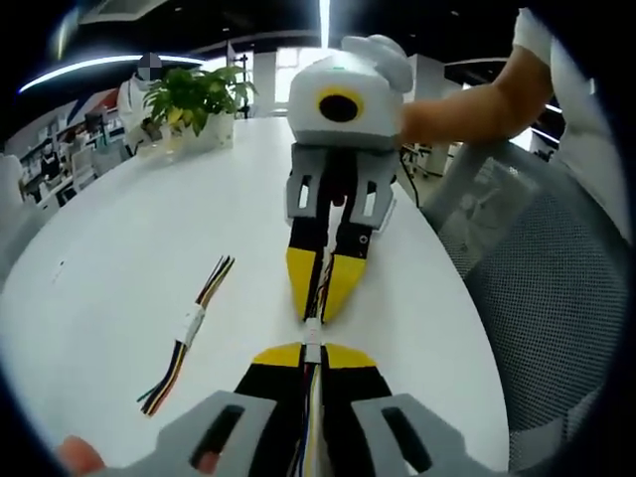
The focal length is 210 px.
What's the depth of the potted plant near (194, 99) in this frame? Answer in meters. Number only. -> 0.428
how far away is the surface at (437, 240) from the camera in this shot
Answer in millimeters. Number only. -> 241
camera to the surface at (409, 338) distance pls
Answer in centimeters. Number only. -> 13.9
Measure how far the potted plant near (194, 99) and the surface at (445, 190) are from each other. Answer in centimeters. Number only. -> 67.7
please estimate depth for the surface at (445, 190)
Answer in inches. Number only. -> 10.5
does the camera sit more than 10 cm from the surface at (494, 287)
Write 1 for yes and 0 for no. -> 1
